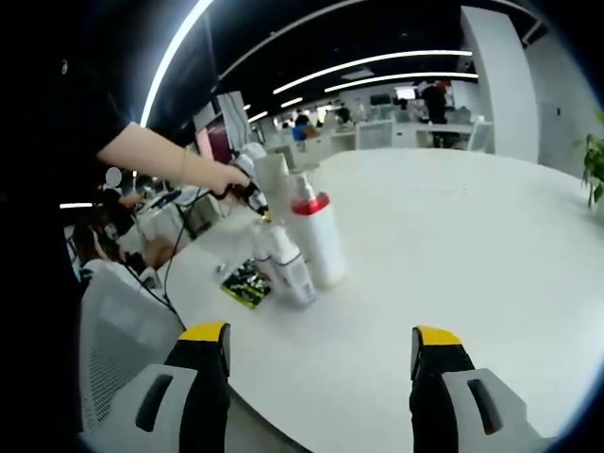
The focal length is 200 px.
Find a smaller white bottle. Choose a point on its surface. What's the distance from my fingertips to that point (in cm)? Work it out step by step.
Where the fingertips would meet: at (329, 314), depth ≈ 12.8 cm
Smaller white bottle: at (286, 257), depth ≈ 20.9 cm
Ahead = object depth - fingertip depth = 20.9 - 12.8 = 8.1 cm
Right of the fingertips ≈ -4.0 cm
Down from the fingertips ≈ -3.0 cm
Distance = sqrt(ahead^2 + right^2 + down^2) = sqrt(8.1^2 + (-4.0)^2 + (-3.0)^2) = 9.5 cm
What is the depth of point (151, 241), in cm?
126.7
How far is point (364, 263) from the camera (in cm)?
29.4
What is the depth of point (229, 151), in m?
0.656
